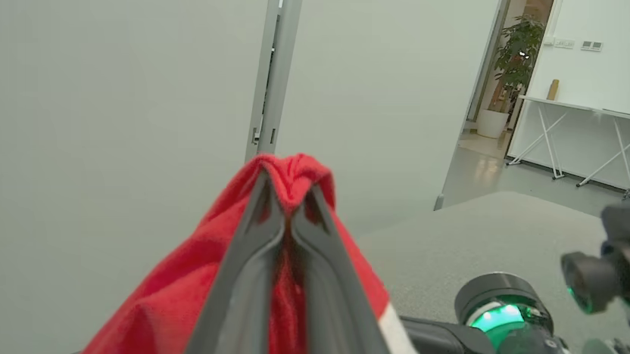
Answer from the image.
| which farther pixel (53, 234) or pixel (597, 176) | Pixel (597, 176) |
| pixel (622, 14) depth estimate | 367.0 centimetres |
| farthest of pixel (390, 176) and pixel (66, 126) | Pixel (390, 176) |
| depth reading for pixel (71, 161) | 56.1 centimetres |
